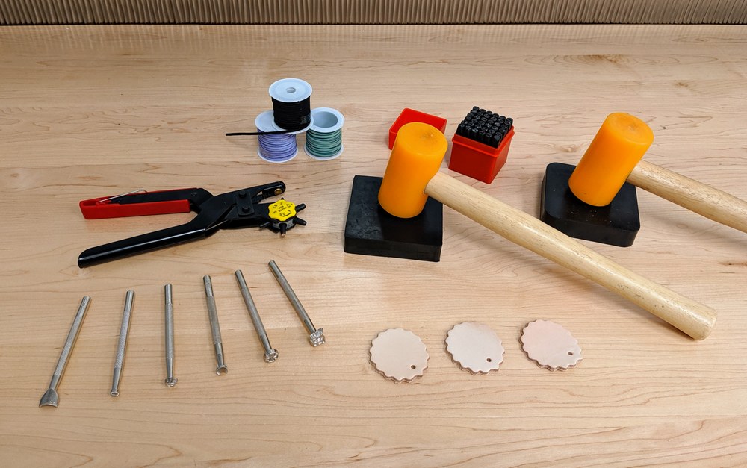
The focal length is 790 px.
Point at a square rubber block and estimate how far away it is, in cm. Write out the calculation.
Pixel: (586, 214)
Edge pixels: (542, 192), (637, 231)
Size in the image = sqrt((637 - 542)^2 + (231 - 192)^2) = 103 px
Actual size ≈ 9.1 cm
Distance = focal length * actual size / size in the image = 790 * 9.1 / 103 = 69.8 cm
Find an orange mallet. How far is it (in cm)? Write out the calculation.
Pixel: (522, 227)
Edge pixels: (391, 158), (710, 328)
Size in the image = sqrt((710 - 391)^2 + (328 - 158)^2) = 361 px
Actual size ≈ 29.3 cm
Distance = focal length * actual size / size in the image = 790 * 29.3 / 361 = 64.1 cm
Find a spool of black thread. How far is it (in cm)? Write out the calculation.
Pixel: (291, 104)
Edge pixels: (287, 78), (296, 130)
Size in the image = sqrt((296 - 287)^2 + (130 - 78)^2) = 53 px
Actual size ≈ 4.8 cm
Distance = focal length * actual size / size in the image = 790 * 4.8 / 53 = 71.5 cm
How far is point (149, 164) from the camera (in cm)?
75.1
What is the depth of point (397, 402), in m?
0.591
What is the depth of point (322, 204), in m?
0.724
